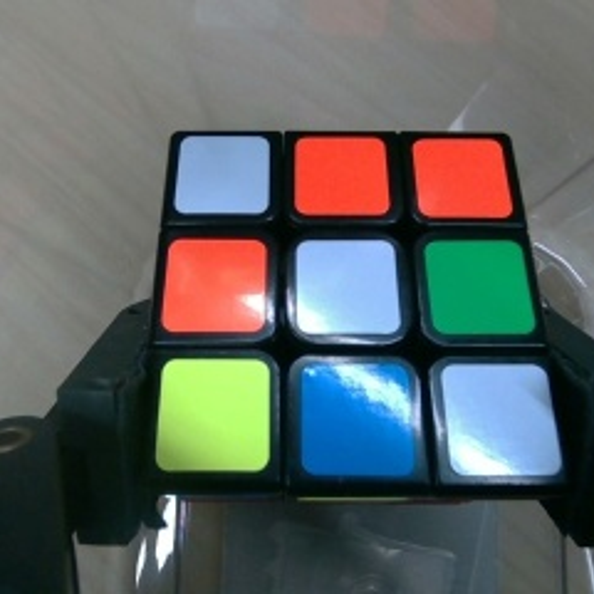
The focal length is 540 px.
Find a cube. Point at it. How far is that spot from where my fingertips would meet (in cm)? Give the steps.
Where the fingertips would meet: at (326, 327), depth ≈ 11.2 cm
Cube: at (342, 303), depth ≈ 8.0 cm
Ahead = object depth - fingertip depth = 8.0 - 11.2 = -3.2 cm
Right of the fingertips ≈ 0.0 cm
Down from the fingertips ≈ -0.6 cm
Total distance = √(ahead² + right² + down²) = √((-3.2)² + 0.0² + (-0.6)²) = 3.3 cm
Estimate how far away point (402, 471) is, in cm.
7.1
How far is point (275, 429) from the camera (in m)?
0.073
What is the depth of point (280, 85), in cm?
16.0
